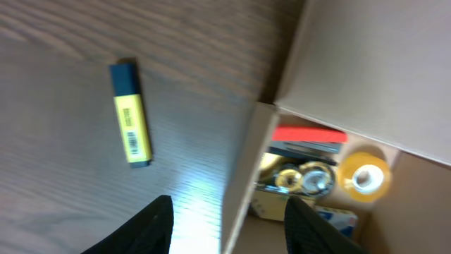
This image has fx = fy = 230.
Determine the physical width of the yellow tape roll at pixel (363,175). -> about 58 mm
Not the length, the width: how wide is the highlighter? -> about 27 mm
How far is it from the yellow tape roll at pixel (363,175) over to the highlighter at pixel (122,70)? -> about 295 mm
